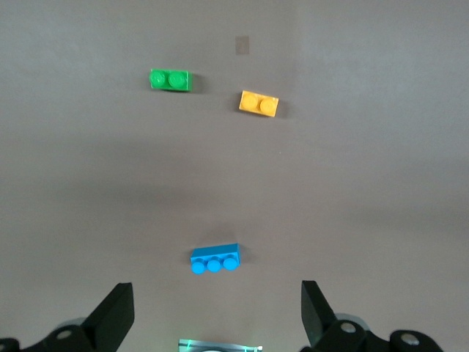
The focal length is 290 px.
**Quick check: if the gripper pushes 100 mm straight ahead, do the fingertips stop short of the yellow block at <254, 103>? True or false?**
True.

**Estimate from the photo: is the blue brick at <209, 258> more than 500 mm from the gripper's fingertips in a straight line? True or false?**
False.

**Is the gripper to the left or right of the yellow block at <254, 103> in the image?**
left

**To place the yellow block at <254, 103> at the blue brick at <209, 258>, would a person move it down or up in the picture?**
down

